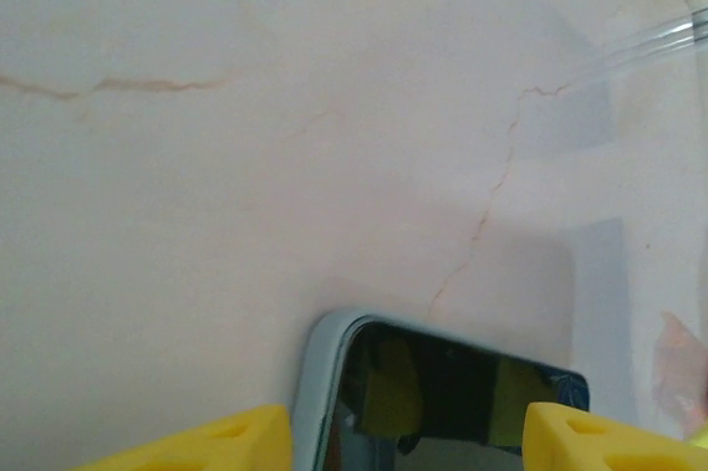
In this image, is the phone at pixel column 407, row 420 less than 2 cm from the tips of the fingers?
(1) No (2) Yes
1
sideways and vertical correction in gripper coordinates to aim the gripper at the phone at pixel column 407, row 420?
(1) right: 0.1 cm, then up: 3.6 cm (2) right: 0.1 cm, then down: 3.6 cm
2
